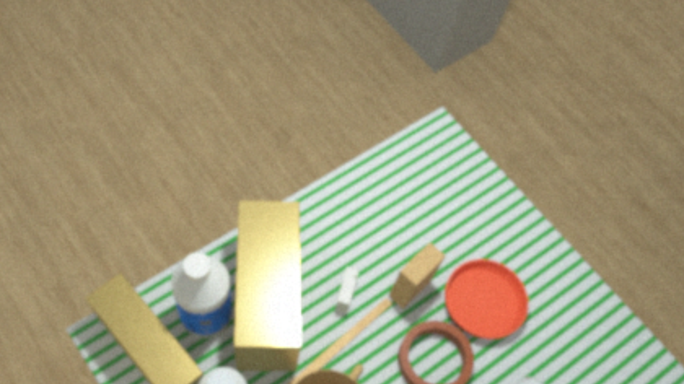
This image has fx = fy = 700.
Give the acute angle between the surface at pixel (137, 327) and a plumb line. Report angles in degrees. 90°
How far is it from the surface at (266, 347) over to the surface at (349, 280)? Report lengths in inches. 6.9 inches
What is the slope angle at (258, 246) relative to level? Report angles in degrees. 0°
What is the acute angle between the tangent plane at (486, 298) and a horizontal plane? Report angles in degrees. 0°
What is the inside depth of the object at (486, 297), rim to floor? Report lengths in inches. 0.7 inches
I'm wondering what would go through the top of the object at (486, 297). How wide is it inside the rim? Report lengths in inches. 4.3 inches
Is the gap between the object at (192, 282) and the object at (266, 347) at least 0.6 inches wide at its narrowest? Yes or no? No
